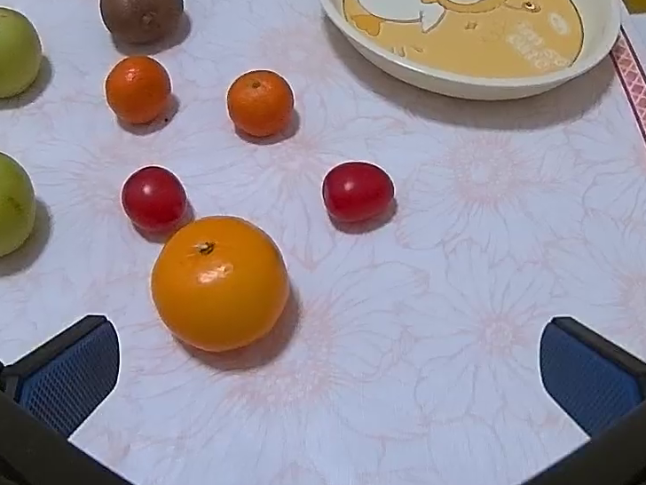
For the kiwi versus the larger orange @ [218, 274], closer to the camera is the larger orange.
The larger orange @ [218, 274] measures 5.7 cm across.
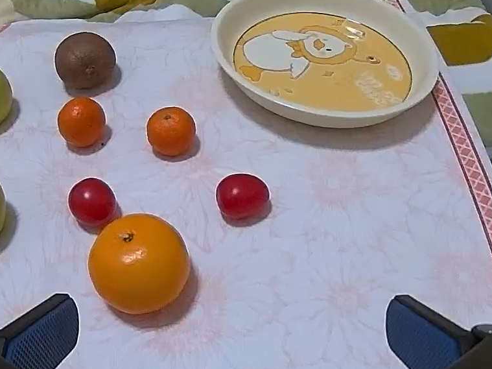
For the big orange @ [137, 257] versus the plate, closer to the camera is the big orange.
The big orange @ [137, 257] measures 5.7 cm across.
